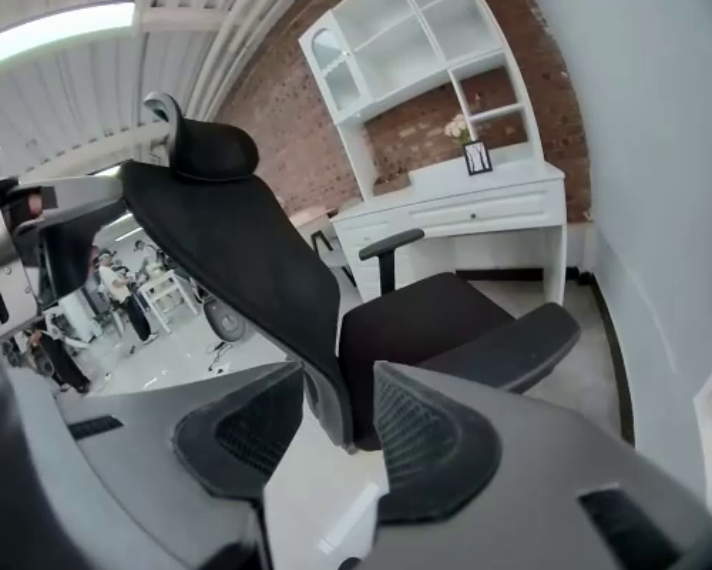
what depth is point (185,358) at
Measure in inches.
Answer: 71.7 inches.
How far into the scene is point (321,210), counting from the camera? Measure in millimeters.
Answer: 1892 millimeters.
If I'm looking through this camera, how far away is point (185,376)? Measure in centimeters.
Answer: 154.6 centimeters.
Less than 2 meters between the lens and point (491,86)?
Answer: Yes.
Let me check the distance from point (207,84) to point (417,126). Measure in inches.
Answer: 93.7 inches.
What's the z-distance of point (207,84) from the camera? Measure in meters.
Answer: 1.429 meters.
